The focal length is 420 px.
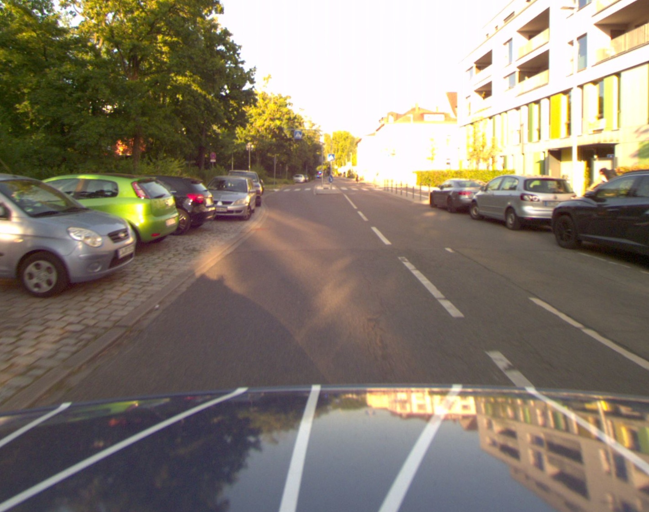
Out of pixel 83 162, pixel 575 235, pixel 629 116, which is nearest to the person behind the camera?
pixel 575 235

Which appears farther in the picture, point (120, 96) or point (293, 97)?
point (293, 97)

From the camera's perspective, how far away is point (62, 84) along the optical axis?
1232 centimetres

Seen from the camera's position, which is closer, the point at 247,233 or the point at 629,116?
the point at 247,233

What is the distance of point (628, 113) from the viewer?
803 inches

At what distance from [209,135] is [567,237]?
2525cm

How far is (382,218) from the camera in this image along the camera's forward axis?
13875 millimetres

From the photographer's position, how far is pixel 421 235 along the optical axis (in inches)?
394

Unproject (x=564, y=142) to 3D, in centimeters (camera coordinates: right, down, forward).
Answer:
(1532, -724, 2601)

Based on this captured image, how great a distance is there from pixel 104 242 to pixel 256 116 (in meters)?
51.4

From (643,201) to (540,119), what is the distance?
26666 mm

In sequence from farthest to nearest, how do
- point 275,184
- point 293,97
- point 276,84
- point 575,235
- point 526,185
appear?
point 293,97 → point 276,84 → point 275,184 → point 526,185 → point 575,235

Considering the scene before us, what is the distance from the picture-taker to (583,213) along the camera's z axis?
8.09 metres

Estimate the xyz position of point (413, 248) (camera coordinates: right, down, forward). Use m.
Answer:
(1.78, -0.19, 8.56)

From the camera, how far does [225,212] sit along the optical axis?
1294 cm

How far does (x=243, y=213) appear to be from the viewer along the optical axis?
13.3 meters

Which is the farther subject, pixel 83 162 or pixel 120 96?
pixel 120 96

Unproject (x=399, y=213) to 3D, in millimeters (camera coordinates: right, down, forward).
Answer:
(2775, -1616, 15500)

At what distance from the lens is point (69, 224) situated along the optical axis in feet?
18.4

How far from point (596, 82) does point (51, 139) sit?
27103mm

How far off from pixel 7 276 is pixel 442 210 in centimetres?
1452

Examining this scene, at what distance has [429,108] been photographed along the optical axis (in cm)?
6497

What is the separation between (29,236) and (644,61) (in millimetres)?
25165
